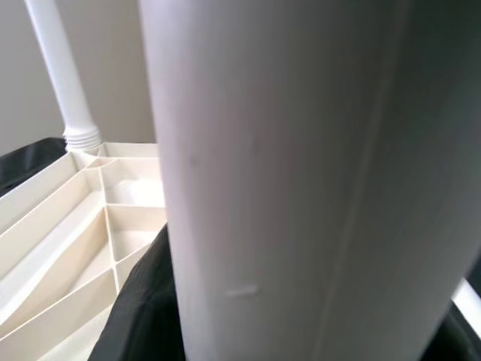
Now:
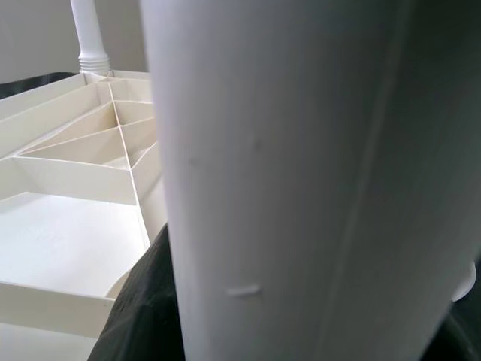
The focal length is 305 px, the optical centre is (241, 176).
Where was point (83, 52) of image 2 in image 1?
[68, 127]
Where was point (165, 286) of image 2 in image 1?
on the gripper
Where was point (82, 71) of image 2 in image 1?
[69, 149]
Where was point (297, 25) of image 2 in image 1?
out of view
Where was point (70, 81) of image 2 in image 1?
[52, 169]
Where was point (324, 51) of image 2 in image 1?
out of view
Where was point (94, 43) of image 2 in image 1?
[80, 116]
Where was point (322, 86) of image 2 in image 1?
out of view
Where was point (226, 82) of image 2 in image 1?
out of view
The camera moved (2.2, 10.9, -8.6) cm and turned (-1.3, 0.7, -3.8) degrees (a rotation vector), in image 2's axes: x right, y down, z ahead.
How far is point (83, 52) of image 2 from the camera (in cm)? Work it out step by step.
Same point in image 1: (68, 127)
Lens distortion: small
Corrected for the turn = (68, 127) rotated by (1.3, -0.7, 3.8) degrees = (66, 108)
Shift in y = 108 - 52 = 56 px
Pixels from centre = 108 - 176 = -68 px
Depth = (focal length × move down - pixels from centre × move ahead) / shift = (305 × 10.9 - (-68) × (-8.6)) / 56 = (3324.5 - 584.8) / 56 = 2739.7 / 56 = 48.9 cm
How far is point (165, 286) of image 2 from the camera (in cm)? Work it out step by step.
Same point in image 1: it moves with the camera, so can't triangulate
Estimated depth ≈ 6.0 cm
